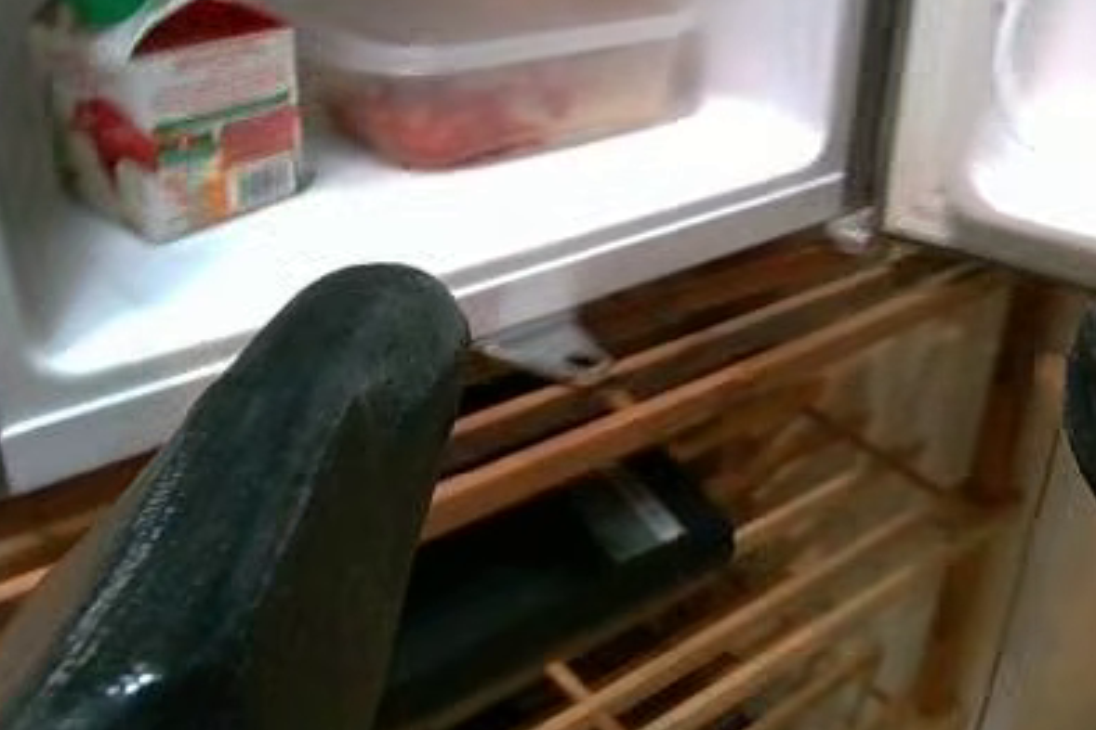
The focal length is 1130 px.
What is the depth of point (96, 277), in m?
0.400
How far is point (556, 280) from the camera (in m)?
0.467
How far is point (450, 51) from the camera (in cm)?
48.8
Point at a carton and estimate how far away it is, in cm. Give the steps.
Position in the image: (171, 96)
Endpoints: (50, 114), (296, 62)
Size in the image = √((296 − 50)² + (114 − 62)²) = 251 px
Actual size ≈ 9.5 cm
Distance from the camera = focal length × actual size / size in the image = 1130 × 9.5 / 251 = 42.8 cm
